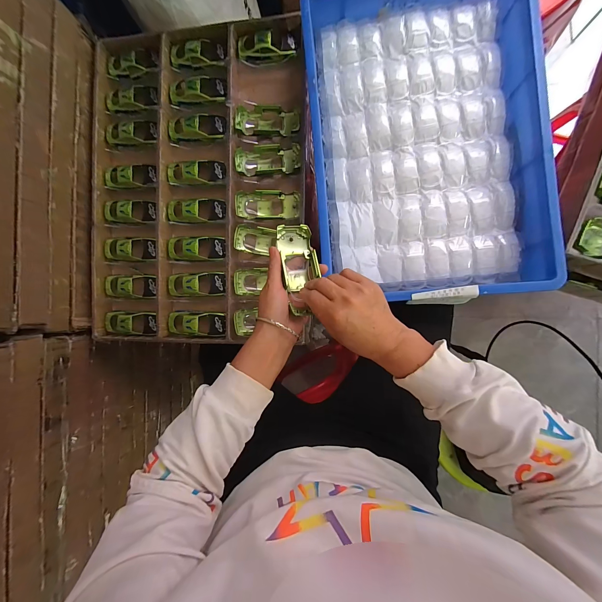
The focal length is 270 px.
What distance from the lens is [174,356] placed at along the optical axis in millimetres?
863

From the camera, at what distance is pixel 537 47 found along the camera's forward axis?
0.41m

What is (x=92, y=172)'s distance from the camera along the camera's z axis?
566 mm

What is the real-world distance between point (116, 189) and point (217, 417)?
1.815ft

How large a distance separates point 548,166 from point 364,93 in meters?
0.33

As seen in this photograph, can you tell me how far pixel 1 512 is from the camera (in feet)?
1.42

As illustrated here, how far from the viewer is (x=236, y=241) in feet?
1.75

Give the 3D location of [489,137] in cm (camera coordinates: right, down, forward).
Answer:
(33.2, -28.7, 46.9)

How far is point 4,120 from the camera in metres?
0.44

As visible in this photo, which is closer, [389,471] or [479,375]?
[479,375]

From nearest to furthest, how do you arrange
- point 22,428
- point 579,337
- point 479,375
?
point 479,375
point 22,428
point 579,337

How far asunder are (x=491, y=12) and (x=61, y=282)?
0.94 metres

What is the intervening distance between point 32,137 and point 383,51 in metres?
0.66

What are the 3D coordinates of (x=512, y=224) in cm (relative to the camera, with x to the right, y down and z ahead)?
(37.3, -13.4, 47.0)

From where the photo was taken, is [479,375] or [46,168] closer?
[479,375]

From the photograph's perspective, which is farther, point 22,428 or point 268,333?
point 22,428

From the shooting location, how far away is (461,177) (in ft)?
1.54

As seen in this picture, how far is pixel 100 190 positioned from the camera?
575 millimetres

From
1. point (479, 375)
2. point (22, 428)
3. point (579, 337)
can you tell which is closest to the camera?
point (479, 375)

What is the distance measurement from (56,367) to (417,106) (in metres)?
0.83

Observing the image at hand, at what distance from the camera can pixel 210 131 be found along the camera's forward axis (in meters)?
0.56

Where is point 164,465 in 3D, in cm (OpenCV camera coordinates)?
(-14.4, 17.4, 28.2)

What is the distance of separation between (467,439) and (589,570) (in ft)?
0.34
